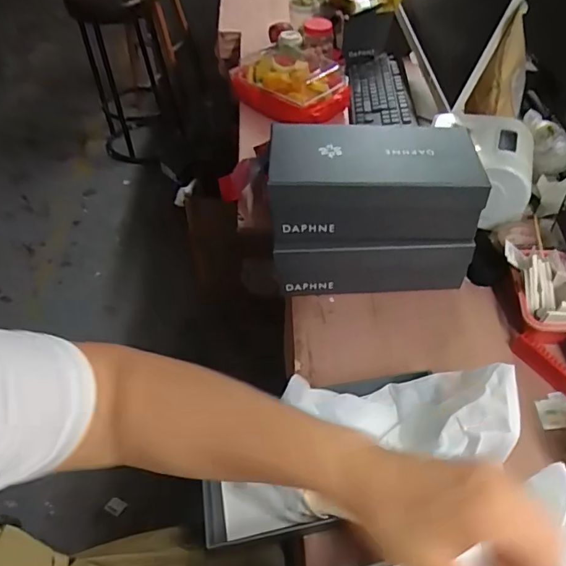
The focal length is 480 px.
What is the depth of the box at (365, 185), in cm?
71.6
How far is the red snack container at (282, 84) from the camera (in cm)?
109.9
